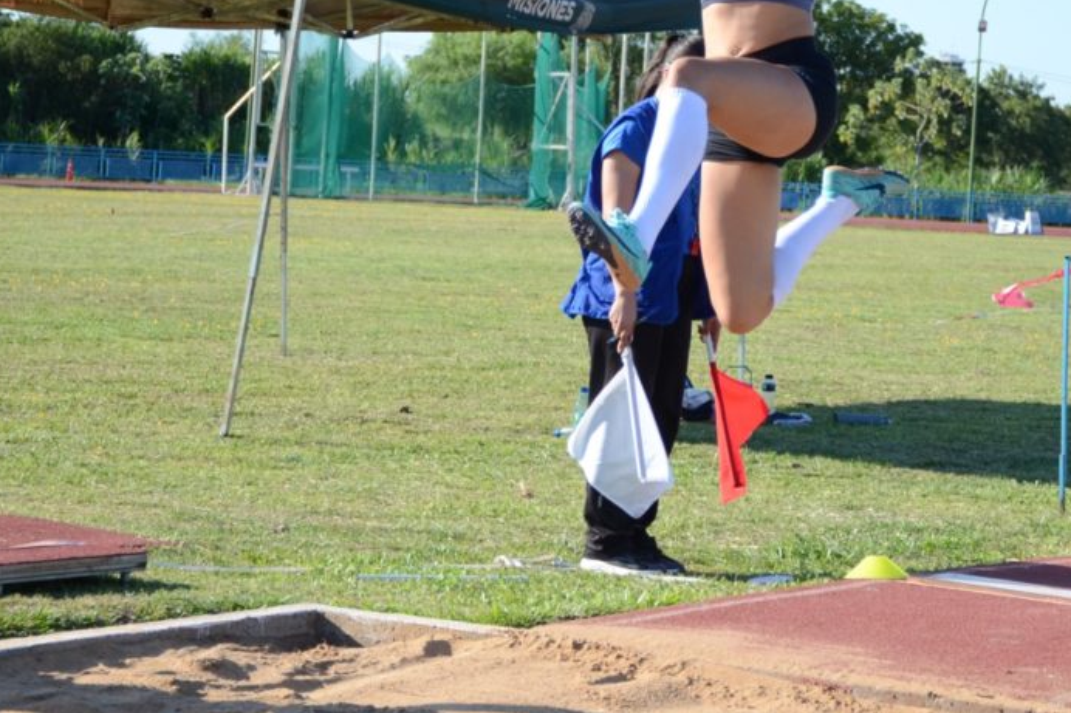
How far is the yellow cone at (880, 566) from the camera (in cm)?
622.7
